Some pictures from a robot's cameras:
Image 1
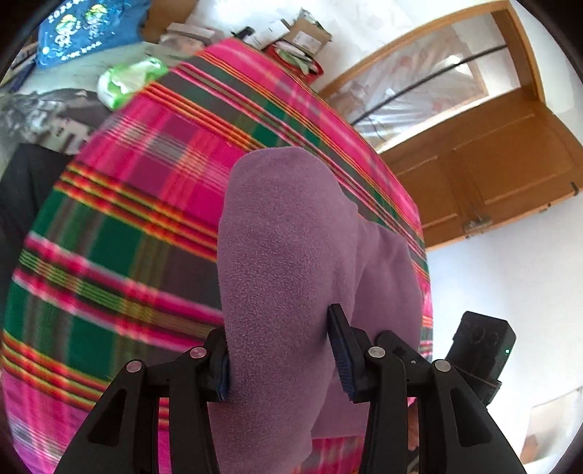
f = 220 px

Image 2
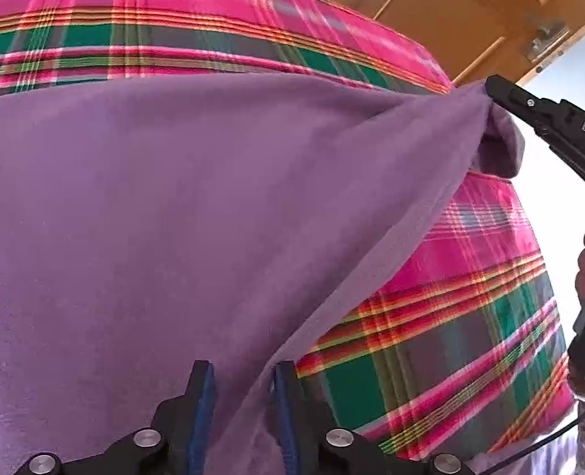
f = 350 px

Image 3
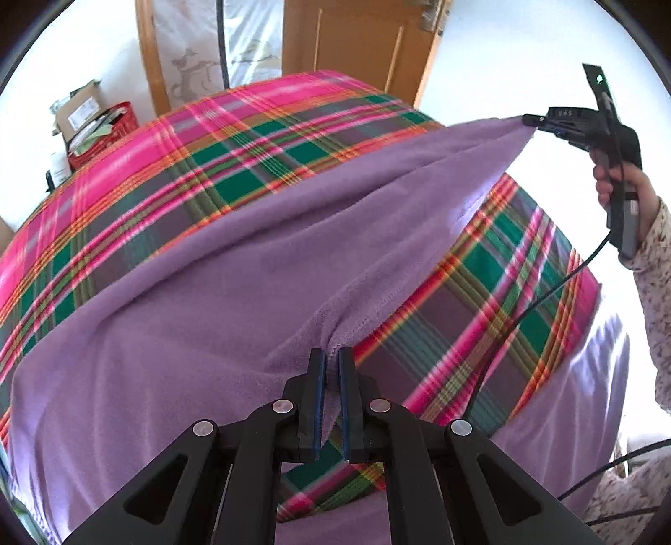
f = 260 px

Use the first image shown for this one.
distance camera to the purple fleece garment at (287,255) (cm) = 11
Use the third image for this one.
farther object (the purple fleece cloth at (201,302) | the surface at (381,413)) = purple fleece cloth at (201,302)
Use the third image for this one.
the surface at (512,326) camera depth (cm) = 18
